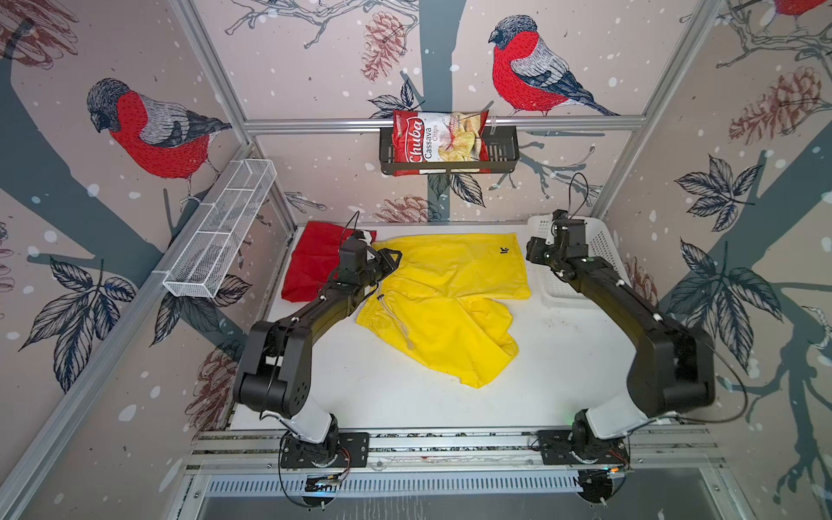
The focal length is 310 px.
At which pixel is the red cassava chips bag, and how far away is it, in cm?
(419, 137), 91.0 cm
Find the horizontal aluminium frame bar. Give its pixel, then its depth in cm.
(559, 125), 96.7 cm
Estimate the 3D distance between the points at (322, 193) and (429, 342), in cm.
68.7
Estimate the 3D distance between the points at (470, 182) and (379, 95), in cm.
44.2
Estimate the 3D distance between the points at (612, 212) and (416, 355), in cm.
91.6
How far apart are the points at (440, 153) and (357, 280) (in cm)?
44.5
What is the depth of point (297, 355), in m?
0.47
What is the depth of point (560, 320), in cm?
96.9
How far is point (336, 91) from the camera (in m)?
0.92
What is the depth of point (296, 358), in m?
0.47
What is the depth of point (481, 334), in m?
0.89
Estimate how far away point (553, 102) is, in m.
0.95
